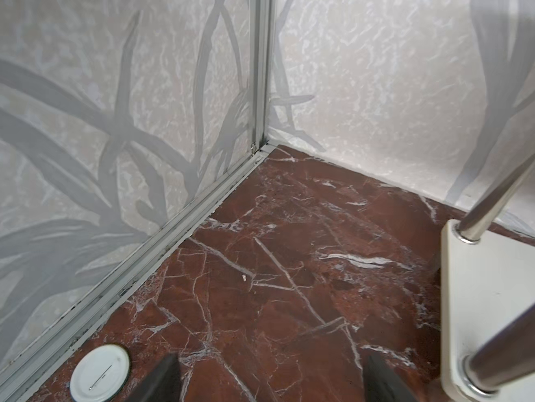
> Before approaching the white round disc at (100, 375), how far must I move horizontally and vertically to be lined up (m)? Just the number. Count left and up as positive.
0.157, -0.144
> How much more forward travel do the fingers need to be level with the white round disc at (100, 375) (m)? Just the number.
0.096
